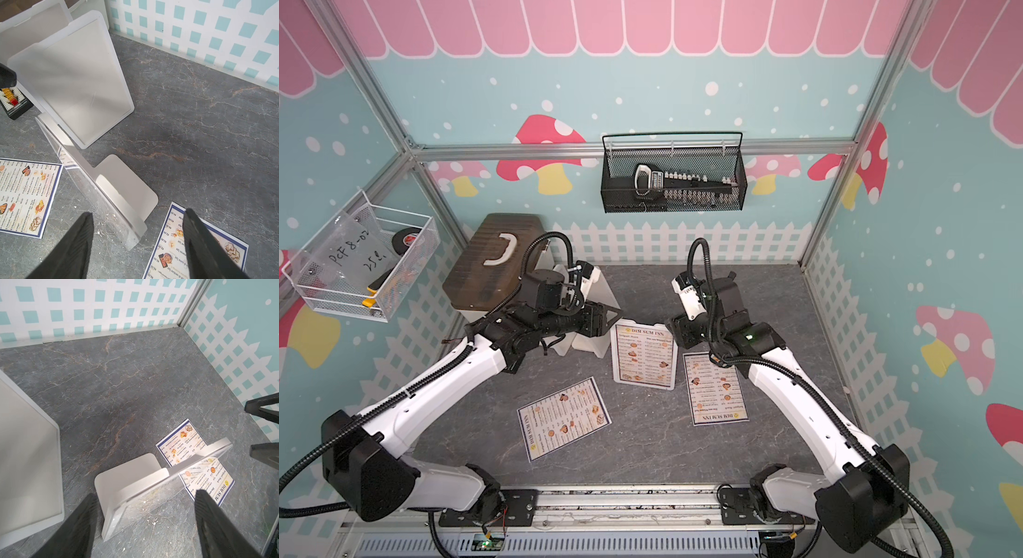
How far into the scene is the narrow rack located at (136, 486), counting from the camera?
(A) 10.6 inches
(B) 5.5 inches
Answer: B
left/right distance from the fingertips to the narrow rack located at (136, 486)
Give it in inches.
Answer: 0.3 inches left
